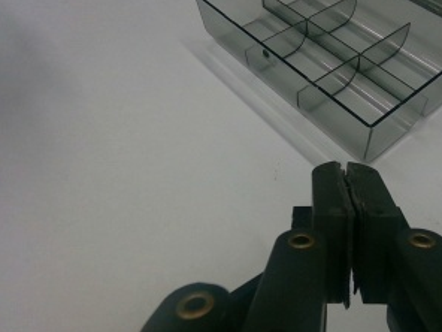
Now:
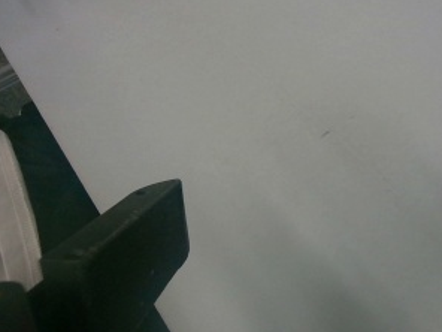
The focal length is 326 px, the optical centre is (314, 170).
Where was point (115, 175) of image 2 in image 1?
out of view
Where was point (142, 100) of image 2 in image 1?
out of view
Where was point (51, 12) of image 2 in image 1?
out of view
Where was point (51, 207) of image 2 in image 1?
out of view
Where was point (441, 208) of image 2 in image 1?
out of view
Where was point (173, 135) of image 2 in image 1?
out of view
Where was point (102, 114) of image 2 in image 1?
out of view
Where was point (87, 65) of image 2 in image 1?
out of view
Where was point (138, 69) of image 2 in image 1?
out of view
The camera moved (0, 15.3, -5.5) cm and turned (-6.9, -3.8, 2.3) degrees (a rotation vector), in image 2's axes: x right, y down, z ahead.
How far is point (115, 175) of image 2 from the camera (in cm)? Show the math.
Match in image 1: out of view, so can't triangulate
Depth by eye ≈ 18.2 cm
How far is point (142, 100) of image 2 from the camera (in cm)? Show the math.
Match in image 1: out of view, so can't triangulate
Depth by eye ≈ 20.6 cm
